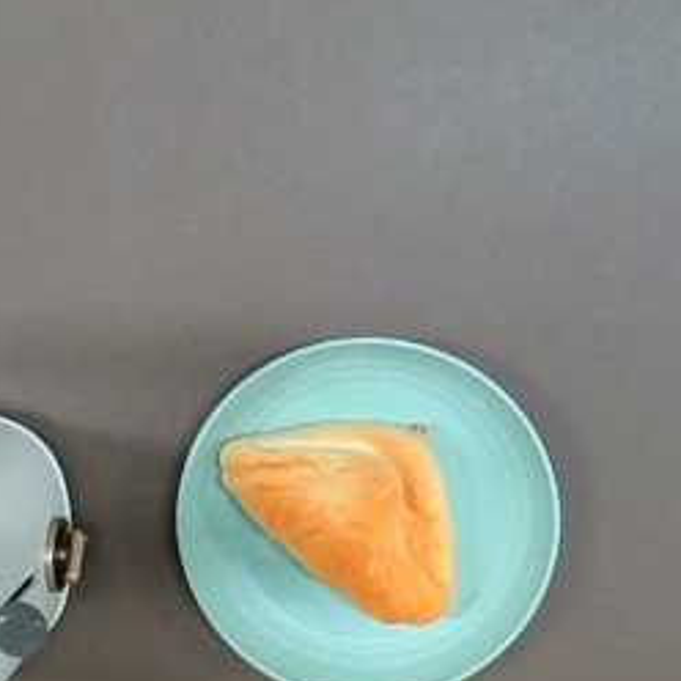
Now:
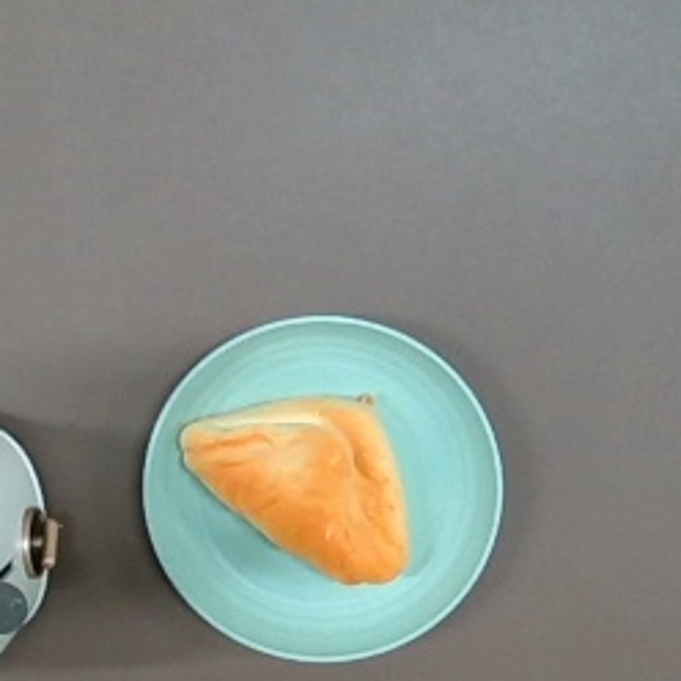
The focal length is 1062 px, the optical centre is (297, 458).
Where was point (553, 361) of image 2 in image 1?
[623, 402]
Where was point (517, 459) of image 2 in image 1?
[576, 503]
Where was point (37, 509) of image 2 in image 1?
[63, 519]
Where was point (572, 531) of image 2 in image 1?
[629, 583]
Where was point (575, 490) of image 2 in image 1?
[635, 540]
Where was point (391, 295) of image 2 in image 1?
[456, 319]
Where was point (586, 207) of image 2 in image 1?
[673, 240]
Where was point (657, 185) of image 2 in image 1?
out of view
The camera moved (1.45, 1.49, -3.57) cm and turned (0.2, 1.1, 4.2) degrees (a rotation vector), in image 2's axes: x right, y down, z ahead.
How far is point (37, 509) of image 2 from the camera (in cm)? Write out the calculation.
Match in image 1: (63, 519)
Lens distortion: small
With the camera's turn undone = (63, 519) rotated by (-0.2, -1.1, -4.2) degrees = (47, 541)
Shift in y = 541 − 509 = 32 px
Pixels from centre = 541 − 458 = 83 px
Depth = (focal length × move down − pixels from centre × move ahead) / shift = (1062 × 1.49 − 83 × (-3.57)) / 32 = (1582.38 − (-296.31)) / 32 = 1878.69 / 32 = 58.7 cm
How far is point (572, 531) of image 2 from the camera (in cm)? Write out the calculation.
Match in image 1: (629, 583)
Lens distortion: small
With the camera's turn undone = (629, 583) rotated by (-0.2, -1.1, -4.2) degrees = (615, 562)
Shift in x = 615 − 572 = 43 px
Pixels from centre = 615 − 297 = 318 px
Depth = (focal length × move right − pixels from centre × move ahead) / shift = (1062 × 1.45 − 318 × (-3.57)) / 43 = (1539.9 − (-1135.26)) / 43 = 2675.16 / 43 = 62.2 cm
